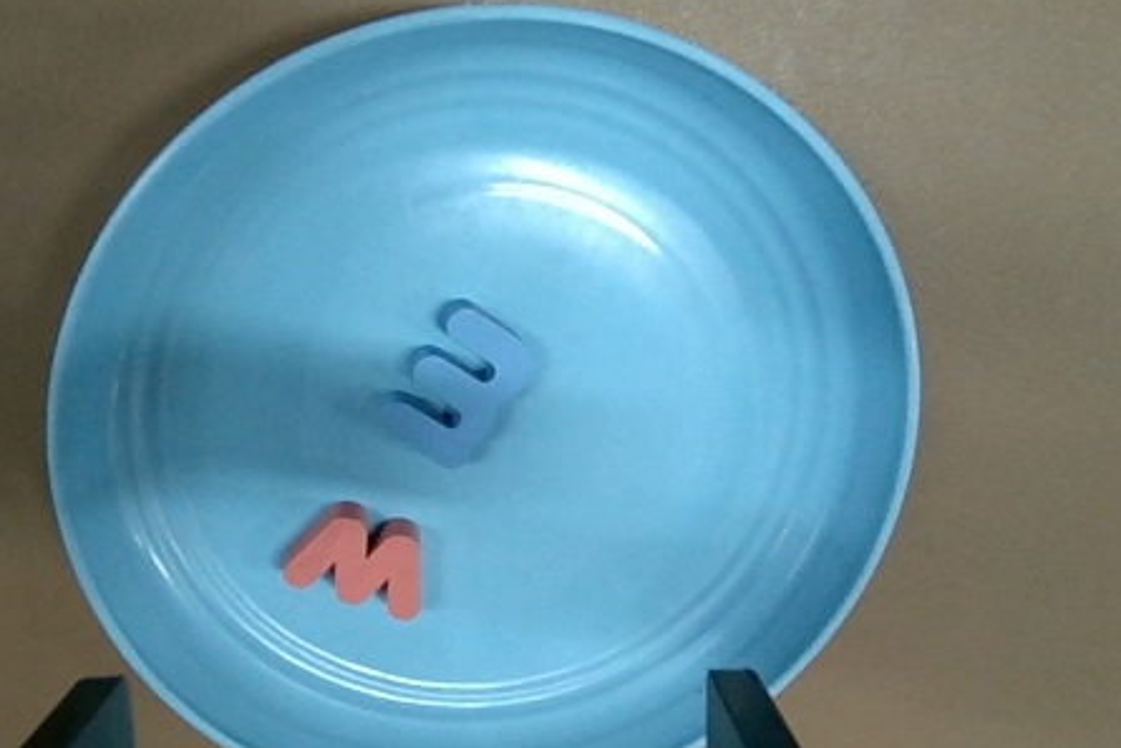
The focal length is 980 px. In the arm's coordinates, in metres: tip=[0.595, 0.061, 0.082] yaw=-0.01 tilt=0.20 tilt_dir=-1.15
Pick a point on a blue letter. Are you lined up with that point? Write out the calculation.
Blue letter: pixel (462, 384)
Where the gripper would land: (411, 477)
Error right in the picture ≈ 0.013 m
Error up in the picture ≈ 0.026 m
Picture right, in the arm's axes = (cos(yaw), sin(yaw)) = (cos(-0.01), sin(-0.01)) = (1.000, -0.010)
Picture up, in the arm's axes = (-sin(yaw), cos(yaw)) = (0.010, 1.000)
Move = error right × picture right + error up × picture up = 0.013 × (1.000, -0.010) + 0.026 × (0.010, 1.000) = (0.013, 0.026) m
Goal = tip + move = (0.595, 0.061) + (0.013, 0.026) = (0.608, 0.087) m
Length of the move = √(0.013² + 0.026²) = 0.029 m
Lined up (within 0.02 m)? 0.029 ≥ 0.02, so no
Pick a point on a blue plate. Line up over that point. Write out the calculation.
Blue plate: pixel (683, 280)
Where the gripper would land: (411, 477)
Error right in the picture ≈ 0.067 m
Error up in the picture ≈ 0.047 m
Picture right, in the arm's axes = (cos(yaw), sin(yaw)) = (cos(-0.01), sin(-0.01)) = (1.000, -0.010)
Picture up, in the arm's axes = (-sin(yaw), cos(yaw)) = (0.010, 1.000)
Move = error right × picture right + error up × picture up = 0.067 × (1.000, -0.010) + 0.047 × (0.010, 1.000) = (0.067, 0.046) m
Goal = tip + move = (0.595, 0.061) + (0.067, 0.046) = (0.662, 0.107) m
Length of the move = √(0.067² + 0.046²) = 0.081 m
Lined up before moving (within 0.02 m)? 0.081 ≥ 0.02, so no
